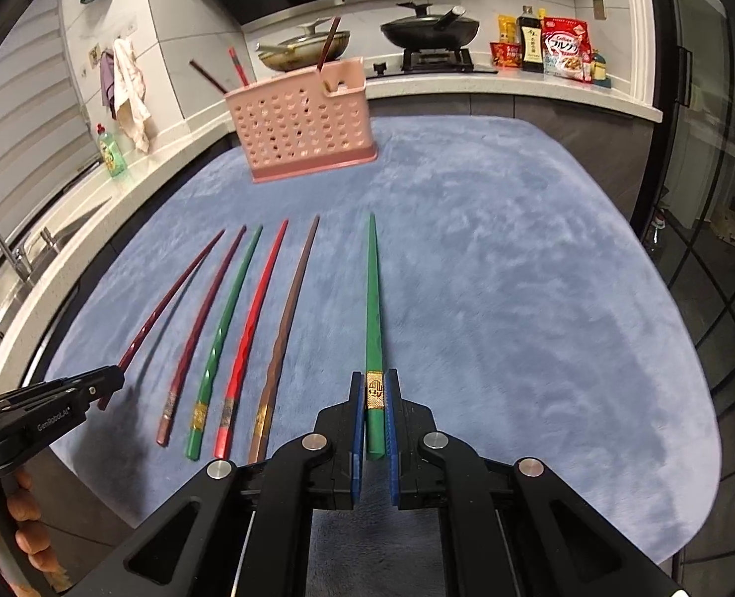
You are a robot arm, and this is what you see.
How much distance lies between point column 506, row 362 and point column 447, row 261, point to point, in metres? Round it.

0.10 m

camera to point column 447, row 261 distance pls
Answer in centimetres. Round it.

23 cm

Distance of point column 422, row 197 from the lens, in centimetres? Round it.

30 cm

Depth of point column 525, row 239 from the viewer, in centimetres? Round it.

24 cm

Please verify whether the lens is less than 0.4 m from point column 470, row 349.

yes

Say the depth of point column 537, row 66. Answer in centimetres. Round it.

71 cm

